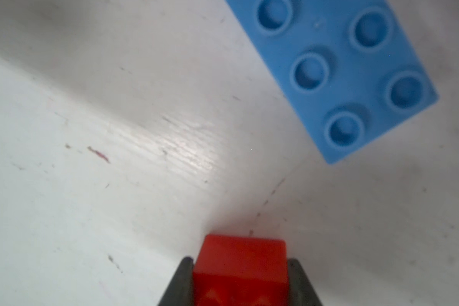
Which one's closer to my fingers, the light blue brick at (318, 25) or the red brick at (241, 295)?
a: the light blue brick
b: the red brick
b
